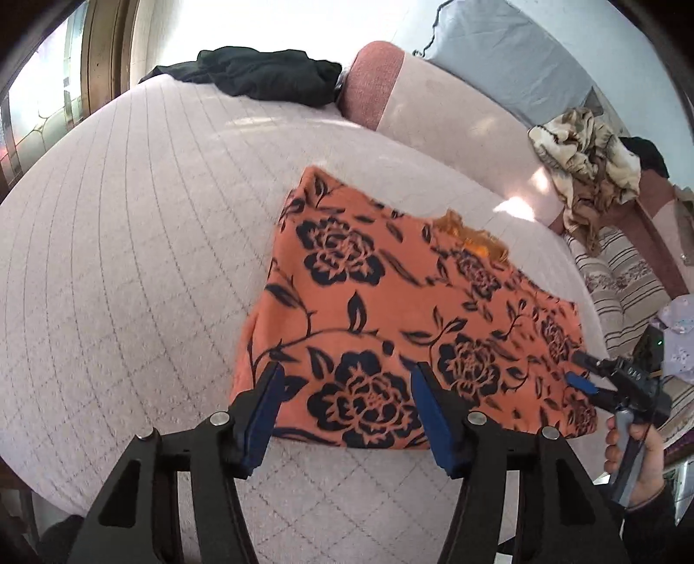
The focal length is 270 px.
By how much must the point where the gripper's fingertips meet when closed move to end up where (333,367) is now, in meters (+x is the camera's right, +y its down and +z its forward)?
(-0.008, 0.010, 0.041)

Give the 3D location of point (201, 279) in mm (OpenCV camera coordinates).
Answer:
(-115, -16, 189)

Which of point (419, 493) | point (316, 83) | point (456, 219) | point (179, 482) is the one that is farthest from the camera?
point (316, 83)

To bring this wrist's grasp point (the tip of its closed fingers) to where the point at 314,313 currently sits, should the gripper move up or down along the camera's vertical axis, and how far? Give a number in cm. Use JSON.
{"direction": "up", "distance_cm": 2.4}

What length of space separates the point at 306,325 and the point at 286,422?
0.216ft

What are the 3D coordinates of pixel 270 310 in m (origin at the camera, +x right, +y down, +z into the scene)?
(-0.049, 0.007, 0.170)

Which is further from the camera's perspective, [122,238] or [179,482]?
[122,238]

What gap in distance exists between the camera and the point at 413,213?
0.352m

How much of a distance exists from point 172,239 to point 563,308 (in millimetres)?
564

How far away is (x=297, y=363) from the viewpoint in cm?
16.4

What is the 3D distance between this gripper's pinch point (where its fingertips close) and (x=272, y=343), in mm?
54

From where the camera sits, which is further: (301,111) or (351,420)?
(301,111)

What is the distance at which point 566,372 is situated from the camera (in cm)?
27.6

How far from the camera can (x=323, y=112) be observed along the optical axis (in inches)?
17.86

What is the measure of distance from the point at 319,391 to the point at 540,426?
0.234m

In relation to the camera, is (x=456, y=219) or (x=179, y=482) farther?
(x=456, y=219)

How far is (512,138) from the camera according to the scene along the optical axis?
506 mm

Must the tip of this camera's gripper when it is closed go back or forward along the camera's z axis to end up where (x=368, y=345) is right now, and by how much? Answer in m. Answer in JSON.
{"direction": "forward", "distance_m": 0.057}

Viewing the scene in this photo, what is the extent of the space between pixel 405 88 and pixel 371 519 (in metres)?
0.707

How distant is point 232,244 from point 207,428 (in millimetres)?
183

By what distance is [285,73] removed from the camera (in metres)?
0.360

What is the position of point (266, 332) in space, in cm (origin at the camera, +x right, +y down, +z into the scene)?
(-5.0, 2.1, 16.1)

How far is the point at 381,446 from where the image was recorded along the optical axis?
156mm

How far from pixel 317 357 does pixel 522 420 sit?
208 millimetres

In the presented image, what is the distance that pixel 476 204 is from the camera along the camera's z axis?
1.525 ft

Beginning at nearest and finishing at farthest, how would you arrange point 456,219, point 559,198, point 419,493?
point 419,493
point 456,219
point 559,198

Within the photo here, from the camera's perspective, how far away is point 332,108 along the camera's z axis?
48.8 cm
